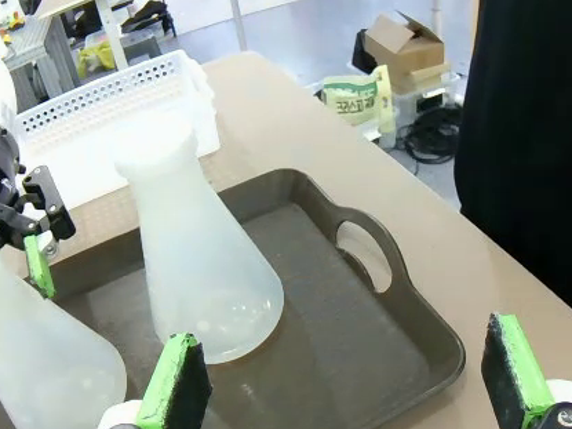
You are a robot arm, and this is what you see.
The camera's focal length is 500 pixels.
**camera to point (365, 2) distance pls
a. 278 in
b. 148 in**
b. 148 in

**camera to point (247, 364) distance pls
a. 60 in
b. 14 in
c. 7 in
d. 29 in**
b. 14 in

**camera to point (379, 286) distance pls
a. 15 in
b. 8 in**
a. 15 in

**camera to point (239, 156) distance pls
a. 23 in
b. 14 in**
a. 23 in

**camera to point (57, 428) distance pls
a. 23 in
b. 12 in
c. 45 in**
b. 12 in

